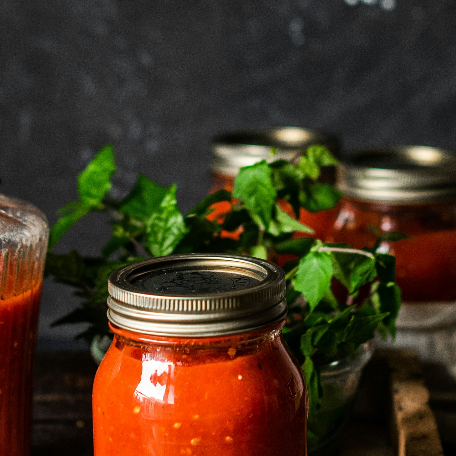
Question: What's the real length of the gold metal lid at pixel column 196, row 294, longest dimension? Use a full sentence.
Answer: The estimate for the length of the gold metal lid at pixel column 196, row 294 is 0.070 metres.

